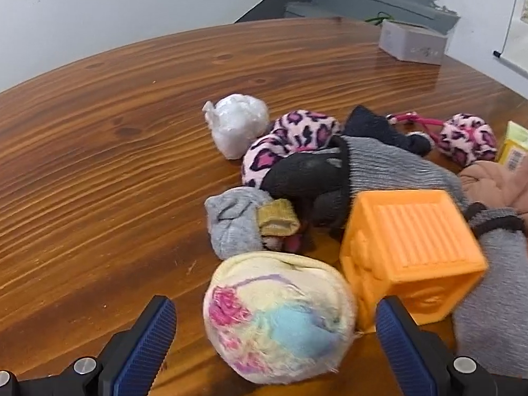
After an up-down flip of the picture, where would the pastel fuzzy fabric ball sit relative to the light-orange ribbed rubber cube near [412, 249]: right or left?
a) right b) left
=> b) left
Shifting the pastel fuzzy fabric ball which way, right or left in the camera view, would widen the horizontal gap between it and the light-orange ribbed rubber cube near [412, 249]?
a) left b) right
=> a) left
